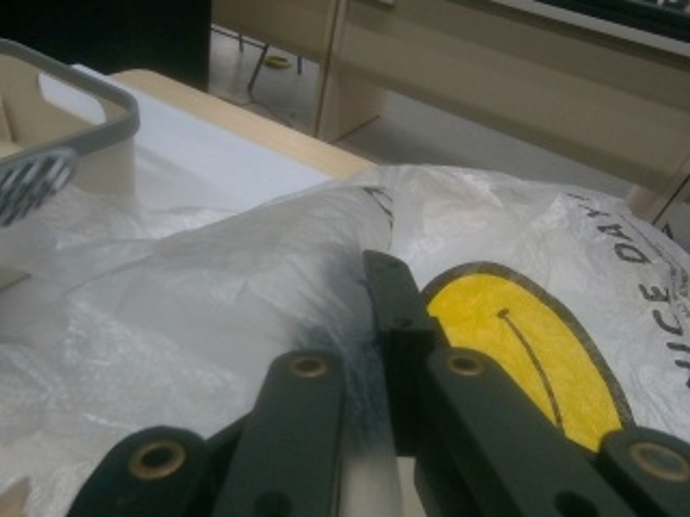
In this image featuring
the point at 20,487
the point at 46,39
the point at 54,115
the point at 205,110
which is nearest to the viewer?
the point at 20,487

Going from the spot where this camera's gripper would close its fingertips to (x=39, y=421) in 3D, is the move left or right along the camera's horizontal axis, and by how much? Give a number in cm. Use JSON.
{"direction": "left", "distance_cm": 14.4}

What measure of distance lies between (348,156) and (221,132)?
14.2cm

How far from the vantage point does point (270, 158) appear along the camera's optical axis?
1.537 ft

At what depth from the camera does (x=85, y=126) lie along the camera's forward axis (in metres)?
0.358

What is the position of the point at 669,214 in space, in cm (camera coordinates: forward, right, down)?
(141.6, 94.6, -12.9)

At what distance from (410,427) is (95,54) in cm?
130.6

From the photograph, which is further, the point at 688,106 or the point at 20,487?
the point at 688,106

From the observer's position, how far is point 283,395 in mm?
64

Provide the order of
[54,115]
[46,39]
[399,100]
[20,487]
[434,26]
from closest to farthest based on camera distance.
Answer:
[20,487], [54,115], [46,39], [434,26], [399,100]

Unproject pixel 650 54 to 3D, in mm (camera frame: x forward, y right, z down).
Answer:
(1246, 784, -526)

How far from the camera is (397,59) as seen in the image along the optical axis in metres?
1.546

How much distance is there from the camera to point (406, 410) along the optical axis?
7.9 cm

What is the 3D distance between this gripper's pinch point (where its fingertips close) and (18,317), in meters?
0.254

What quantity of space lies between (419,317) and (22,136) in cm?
45.2

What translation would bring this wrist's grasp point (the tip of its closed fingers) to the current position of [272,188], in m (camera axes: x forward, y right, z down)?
(0.313, -0.069, -0.070)

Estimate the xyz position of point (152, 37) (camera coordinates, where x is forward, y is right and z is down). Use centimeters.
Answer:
(121.2, -51.3, -58.8)

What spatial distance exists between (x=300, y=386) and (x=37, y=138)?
0.437 m

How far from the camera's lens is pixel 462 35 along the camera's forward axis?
1420 millimetres

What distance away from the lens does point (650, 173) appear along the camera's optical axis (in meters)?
1.392

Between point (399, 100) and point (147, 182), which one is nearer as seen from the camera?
point (147, 182)

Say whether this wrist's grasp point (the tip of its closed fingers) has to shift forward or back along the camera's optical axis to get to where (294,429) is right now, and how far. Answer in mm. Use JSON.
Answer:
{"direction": "back", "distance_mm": 55}

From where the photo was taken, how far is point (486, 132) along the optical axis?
235.4 centimetres

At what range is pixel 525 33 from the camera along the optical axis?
4.410 ft

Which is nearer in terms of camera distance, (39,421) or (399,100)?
(39,421)

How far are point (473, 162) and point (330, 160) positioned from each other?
169.4cm

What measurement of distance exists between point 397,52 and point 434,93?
0.586 feet
